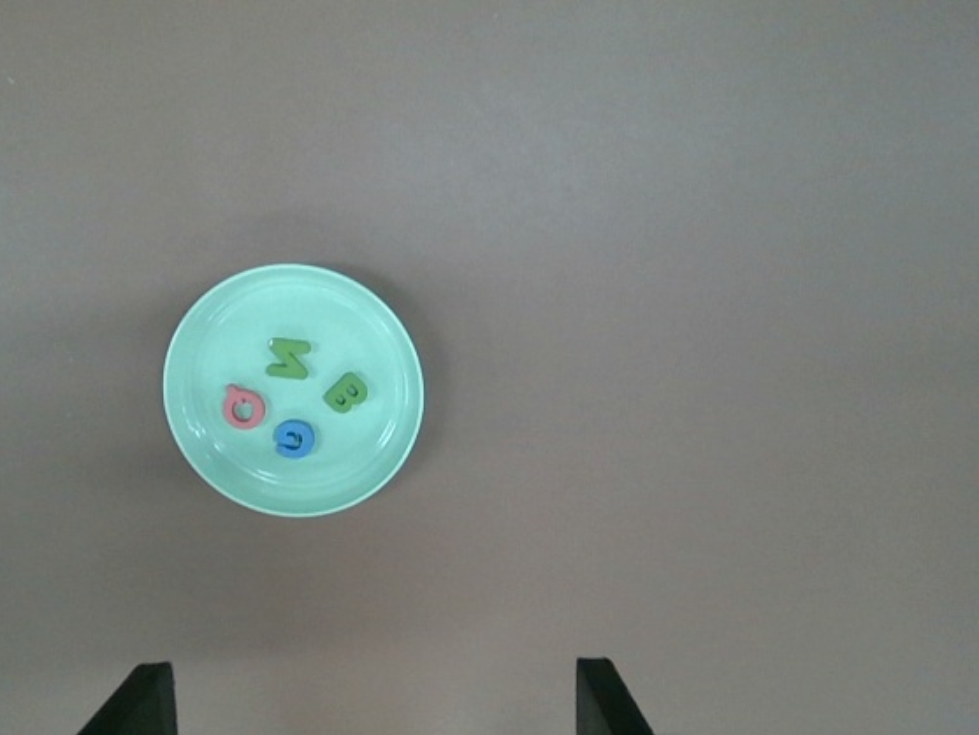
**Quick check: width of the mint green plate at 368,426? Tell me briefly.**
Probably around 7.7 inches.

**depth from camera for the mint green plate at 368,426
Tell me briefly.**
Estimated at 21.6 inches.

